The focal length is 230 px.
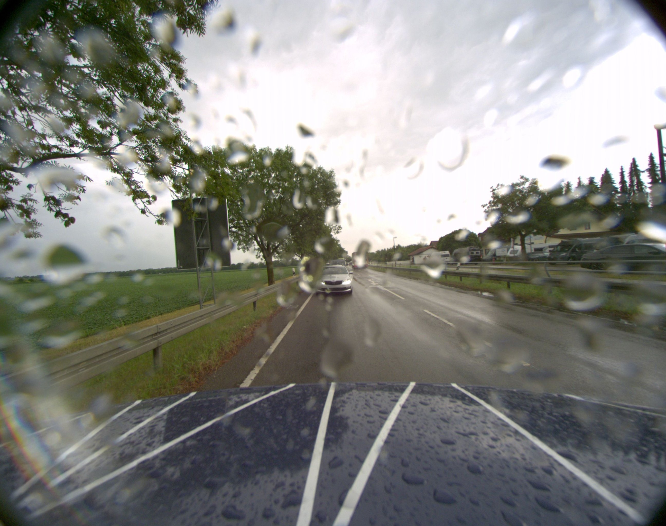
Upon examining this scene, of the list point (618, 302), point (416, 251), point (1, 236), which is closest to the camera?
point (1, 236)

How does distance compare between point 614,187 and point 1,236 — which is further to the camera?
point 614,187

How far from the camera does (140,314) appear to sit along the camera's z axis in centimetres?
1493

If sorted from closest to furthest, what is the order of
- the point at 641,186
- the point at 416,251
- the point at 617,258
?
1. the point at 617,258
2. the point at 641,186
3. the point at 416,251

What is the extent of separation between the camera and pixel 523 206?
2507cm

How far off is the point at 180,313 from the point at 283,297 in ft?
26.9

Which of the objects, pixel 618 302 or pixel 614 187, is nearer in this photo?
pixel 618 302

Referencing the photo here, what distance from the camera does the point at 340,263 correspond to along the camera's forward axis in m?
26.8

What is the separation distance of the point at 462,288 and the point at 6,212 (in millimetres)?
15969

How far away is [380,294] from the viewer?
11647 millimetres

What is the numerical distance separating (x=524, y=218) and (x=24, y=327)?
3992 cm

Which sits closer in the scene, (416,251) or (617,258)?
(617,258)

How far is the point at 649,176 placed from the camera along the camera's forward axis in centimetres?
3571

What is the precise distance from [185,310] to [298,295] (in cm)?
972

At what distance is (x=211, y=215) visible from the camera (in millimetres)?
8183

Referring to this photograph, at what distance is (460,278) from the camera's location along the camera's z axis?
15248 millimetres

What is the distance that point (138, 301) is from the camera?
22.0 metres

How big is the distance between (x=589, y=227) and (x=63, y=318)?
62096mm

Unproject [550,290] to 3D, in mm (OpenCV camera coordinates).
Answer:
(7405, 844, 8014)

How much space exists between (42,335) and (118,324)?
2.58 meters

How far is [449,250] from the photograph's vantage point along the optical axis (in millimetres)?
47890

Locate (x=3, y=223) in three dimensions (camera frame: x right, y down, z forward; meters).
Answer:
(-7.21, -0.92, 5.10)

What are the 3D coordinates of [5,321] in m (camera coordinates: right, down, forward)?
(-21.14, 3.56, 15.01)
